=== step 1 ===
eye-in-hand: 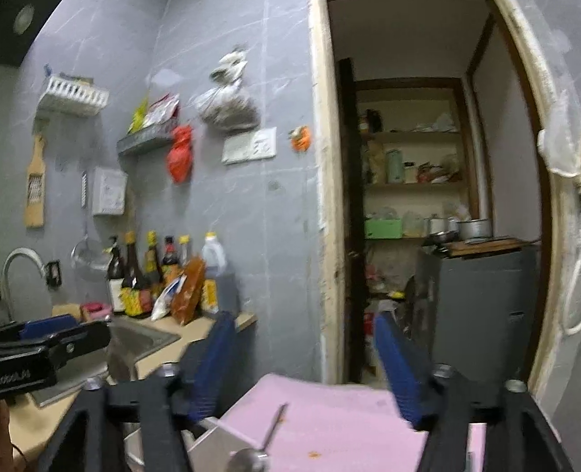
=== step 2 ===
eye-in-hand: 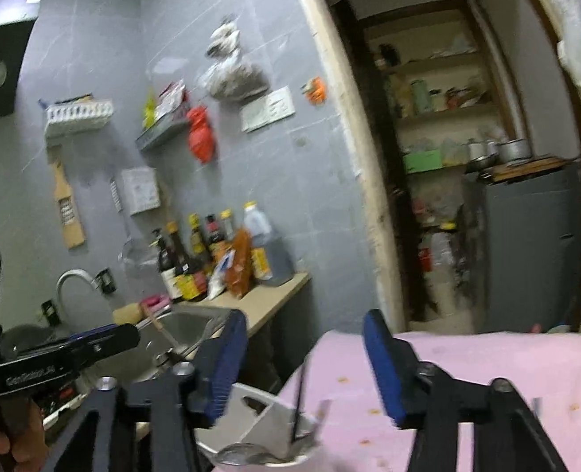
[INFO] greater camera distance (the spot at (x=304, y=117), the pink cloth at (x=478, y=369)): The spot at (x=304, y=117)
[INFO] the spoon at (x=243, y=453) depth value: 14 centimetres
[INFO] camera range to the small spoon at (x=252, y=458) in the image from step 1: 14 centimetres
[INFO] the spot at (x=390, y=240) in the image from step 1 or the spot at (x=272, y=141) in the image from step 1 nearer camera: The spot at (x=272, y=141) in the image from step 1
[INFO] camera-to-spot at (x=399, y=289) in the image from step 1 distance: 177 centimetres
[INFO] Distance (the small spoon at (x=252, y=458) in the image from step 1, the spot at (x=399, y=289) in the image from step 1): 182 centimetres
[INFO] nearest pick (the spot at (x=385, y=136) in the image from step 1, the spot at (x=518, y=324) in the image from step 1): The spot at (x=518, y=324) in the image from step 1
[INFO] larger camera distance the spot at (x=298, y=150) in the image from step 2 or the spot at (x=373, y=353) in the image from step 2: The spot at (x=298, y=150) in the image from step 2
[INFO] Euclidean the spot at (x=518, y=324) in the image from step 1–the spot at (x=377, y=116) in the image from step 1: 162 centimetres
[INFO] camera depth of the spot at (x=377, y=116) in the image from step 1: 179 centimetres
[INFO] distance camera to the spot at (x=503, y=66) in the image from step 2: 103 centimetres
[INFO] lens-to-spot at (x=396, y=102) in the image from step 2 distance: 161 centimetres
